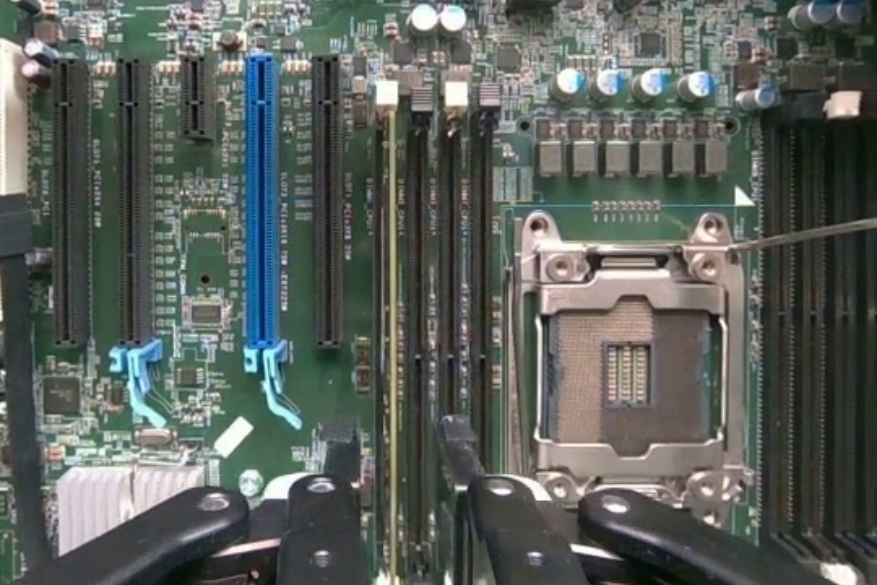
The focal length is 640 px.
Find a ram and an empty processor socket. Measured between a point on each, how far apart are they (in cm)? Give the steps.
Ram: pixel (390, 299), depth ≈ 19.3 cm
Empty processor socket: pixel (629, 366), depth ≈ 20.4 cm
Difference in the image plane ≈ 8.0 cm
Depth difference = 20.4 - 19.3 = 1.1 cm
Total distance = √(difference in the image plane² + depth difference²) = √(8.0² + 1.1²) = 8.1 cm
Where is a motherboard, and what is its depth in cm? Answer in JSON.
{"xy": [210, 218], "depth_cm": 20.6}
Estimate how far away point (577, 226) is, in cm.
20.5
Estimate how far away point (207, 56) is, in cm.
20.3
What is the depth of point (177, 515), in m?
0.093
